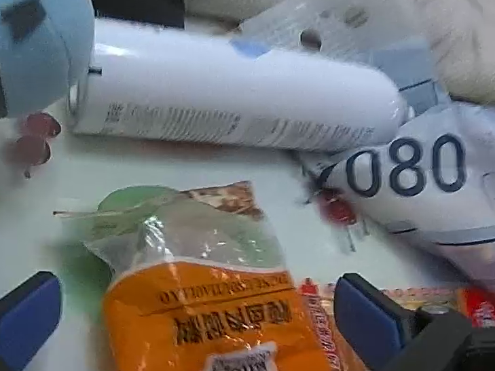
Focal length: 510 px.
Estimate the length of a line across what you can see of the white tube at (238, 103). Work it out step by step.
Physical span ≈ 5.6 cm
Opposite edges: (235, 144), (243, 40)
Span in the image = √((243 − 235)² + (144 − 40)²) = 104 px
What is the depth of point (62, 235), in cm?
21.6
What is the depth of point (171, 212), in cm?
20.1
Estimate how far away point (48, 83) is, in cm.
17.4
